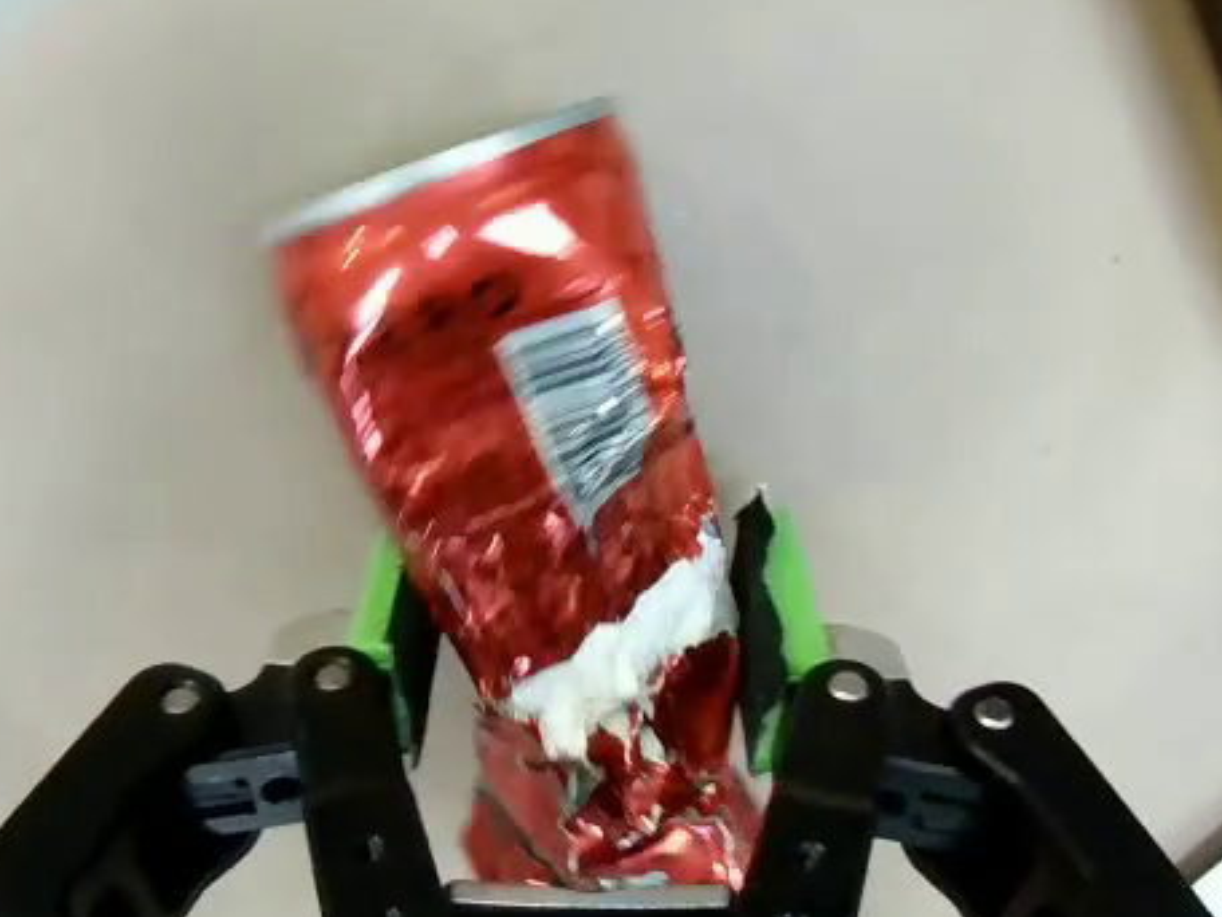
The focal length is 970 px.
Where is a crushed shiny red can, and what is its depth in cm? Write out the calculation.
Position in the image: (515, 422)
Edge pixels: (404, 561), (710, 482)
Apparent span = √((710 - 404)² + (561 - 482)²) = 316 px
Physical span ≈ 4.3 cm
Distance from the camera = focal length · physical span / apparent span = 970 · 4.3 / 316 = 13.2 cm
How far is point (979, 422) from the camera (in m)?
0.166
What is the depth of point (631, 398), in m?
0.126
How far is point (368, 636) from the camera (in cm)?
11.5
